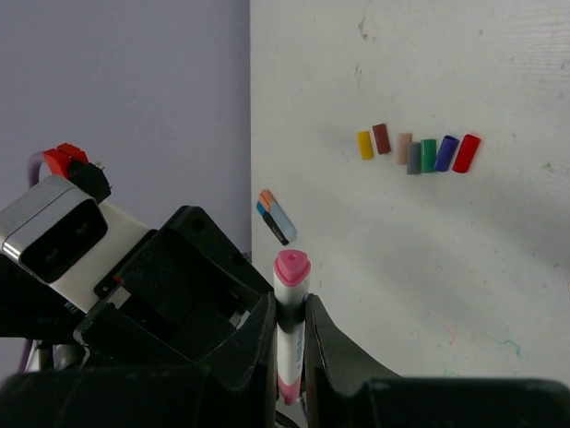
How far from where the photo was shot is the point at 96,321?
17.9 cm

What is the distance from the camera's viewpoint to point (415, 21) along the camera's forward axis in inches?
12.50

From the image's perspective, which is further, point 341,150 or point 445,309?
point 341,150

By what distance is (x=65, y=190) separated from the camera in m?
0.18

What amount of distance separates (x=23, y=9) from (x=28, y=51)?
52 mm

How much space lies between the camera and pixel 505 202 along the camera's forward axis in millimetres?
272

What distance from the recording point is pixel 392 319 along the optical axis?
41.6 cm

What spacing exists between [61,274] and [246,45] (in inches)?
22.82

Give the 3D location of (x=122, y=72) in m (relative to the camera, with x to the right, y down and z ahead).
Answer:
(-0.262, -0.227, 0.589)

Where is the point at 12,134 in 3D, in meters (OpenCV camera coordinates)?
(-0.410, -0.120, 0.553)

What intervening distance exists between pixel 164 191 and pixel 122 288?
0.52 meters

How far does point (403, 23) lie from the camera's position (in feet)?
1.08

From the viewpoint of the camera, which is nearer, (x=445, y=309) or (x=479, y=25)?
(x=479, y=25)

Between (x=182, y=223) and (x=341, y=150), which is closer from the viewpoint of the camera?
(x=182, y=223)

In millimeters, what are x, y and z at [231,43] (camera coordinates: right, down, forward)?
(-96, -302, 649)

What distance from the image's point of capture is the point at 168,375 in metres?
0.04

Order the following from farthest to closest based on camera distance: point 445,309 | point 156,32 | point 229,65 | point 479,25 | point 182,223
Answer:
1. point 229,65
2. point 156,32
3. point 445,309
4. point 479,25
5. point 182,223

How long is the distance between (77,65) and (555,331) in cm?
67.2

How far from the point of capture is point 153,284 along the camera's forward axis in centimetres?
21.0

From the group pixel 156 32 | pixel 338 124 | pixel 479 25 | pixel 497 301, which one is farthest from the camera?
pixel 156 32

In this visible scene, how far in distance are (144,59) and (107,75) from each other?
6.3 centimetres

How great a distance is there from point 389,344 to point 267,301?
0.35 meters

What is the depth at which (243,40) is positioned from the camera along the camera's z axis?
65.5cm
